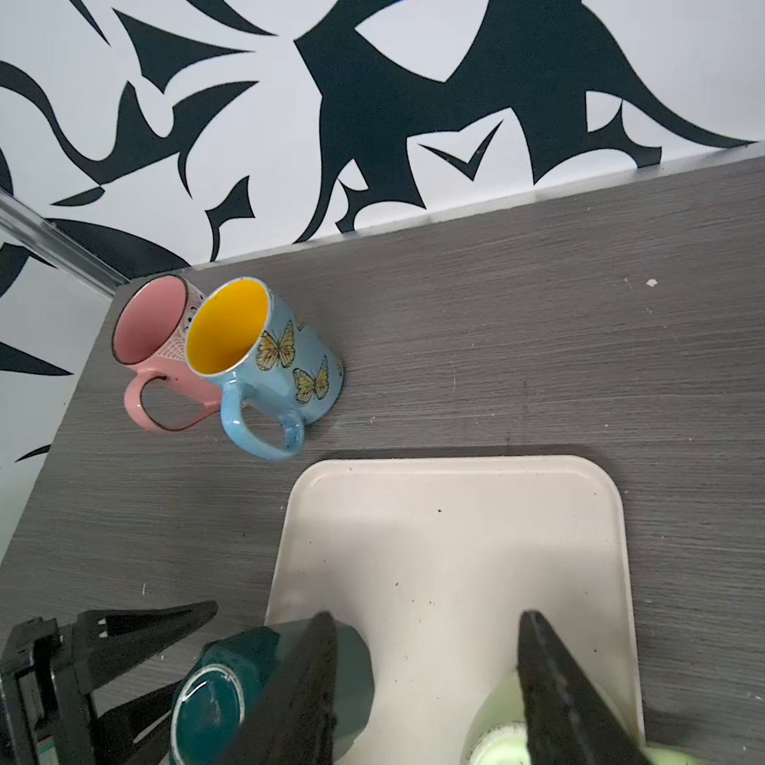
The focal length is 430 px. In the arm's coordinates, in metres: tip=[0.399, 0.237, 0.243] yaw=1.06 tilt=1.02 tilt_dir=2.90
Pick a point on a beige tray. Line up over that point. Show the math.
Beige tray: at (419, 546)
Spot straight below the gripper: (560, 630)
Gap right in the picture ≈ -0.099 m
Gap up in the picture ≈ 0.056 m
Picture right, in the arm's axes = (cos(yaw), sin(yaw)) = (cos(1.06), sin(1.06)) = (0.489, 0.872)
Picture up, in the arm's axes = (-sin(yaw), cos(yaw)) = (-0.872, 0.489)
Move = gap right · picture right + gap up · picture up = -0.099 · (0.489, 0.872) + 0.056 · (-0.872, 0.489) = (-0.097, -0.059) m
New position = tip + move = (0.399, 0.237) + (-0.097, -0.059) = (0.302, 0.178) m
Distance to move = √((-0.097)² + (-0.059)²) = 0.114 m
Already lined up (within 0.02 m)? 0.114 ≥ 0.02, so no
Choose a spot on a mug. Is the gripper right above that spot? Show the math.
Mug: at (270, 364)
Spot straight below the gripper: (560, 630)
Gap right in the picture ≈ -0.181 m
Gap up in the picture ≈ 0.174 m
Picture right, in the arm's axes = (cos(yaw), sin(yaw)) = (cos(1.06), sin(1.06)) = (0.489, 0.872)
Picture up, in the arm's axes = (-sin(yaw), cos(yaw)) = (-0.872, 0.489)
Move = gap right · picture right + gap up · picture up = -0.181 · (0.489, 0.872) + 0.174 · (-0.872, 0.489) = (-0.240, -0.073) m
New position = tip + move = (0.399, 0.237) + (-0.240, -0.073) = (0.159, 0.164) m
Distance to move = √((-0.240)² + (-0.073)²) = 0.251 m
Lined up (within 0.02 m)? 0.251 ≥ 0.02, so no
